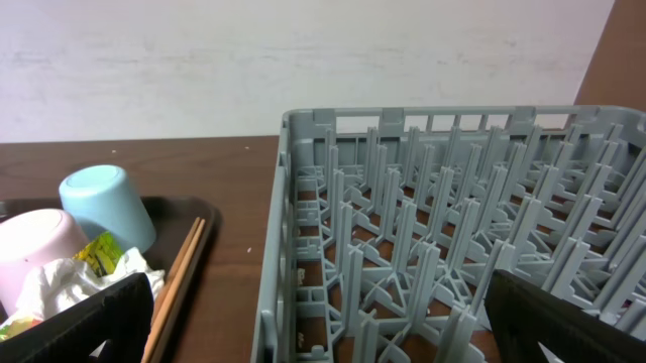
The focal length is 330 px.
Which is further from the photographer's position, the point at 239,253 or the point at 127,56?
the point at 127,56

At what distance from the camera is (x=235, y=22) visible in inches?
20.06

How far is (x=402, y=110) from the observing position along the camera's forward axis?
42.3cm

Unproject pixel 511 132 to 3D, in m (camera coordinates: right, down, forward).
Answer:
(0.260, -0.065, 0.443)

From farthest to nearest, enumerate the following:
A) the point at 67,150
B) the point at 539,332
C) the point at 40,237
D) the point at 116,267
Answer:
the point at 67,150 → the point at 116,267 → the point at 40,237 → the point at 539,332

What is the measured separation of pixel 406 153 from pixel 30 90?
0.624 m

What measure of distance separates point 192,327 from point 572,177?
0.504 meters

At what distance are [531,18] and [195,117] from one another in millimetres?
588

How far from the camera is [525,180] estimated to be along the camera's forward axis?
0.439 metres

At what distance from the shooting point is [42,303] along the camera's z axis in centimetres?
21.8

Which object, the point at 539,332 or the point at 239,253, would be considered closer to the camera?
the point at 539,332

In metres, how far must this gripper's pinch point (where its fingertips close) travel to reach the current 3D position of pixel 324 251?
0.250

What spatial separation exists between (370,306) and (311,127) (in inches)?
9.19

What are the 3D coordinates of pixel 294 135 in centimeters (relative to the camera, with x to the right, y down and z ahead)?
(-3.4, -5.8, 42.7)

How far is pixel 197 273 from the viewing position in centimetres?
31.9

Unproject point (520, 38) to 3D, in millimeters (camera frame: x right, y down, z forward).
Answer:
(333, -235, 540)

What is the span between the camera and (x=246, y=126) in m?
0.599

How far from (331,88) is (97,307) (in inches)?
21.27

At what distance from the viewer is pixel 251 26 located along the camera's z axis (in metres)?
0.514

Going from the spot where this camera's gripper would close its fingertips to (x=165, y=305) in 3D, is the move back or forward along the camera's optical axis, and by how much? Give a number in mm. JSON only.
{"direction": "forward", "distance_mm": 172}

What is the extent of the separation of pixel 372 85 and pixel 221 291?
0.423 metres

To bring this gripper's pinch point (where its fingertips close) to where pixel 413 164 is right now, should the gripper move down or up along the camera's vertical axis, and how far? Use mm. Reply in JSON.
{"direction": "up", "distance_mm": 55}

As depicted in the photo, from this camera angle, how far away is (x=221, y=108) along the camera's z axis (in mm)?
579

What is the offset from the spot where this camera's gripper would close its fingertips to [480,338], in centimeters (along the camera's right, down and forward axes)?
(12.8, 9.1, 16.3)

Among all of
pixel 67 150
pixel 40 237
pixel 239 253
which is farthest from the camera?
pixel 67 150

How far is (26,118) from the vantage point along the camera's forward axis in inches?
22.56
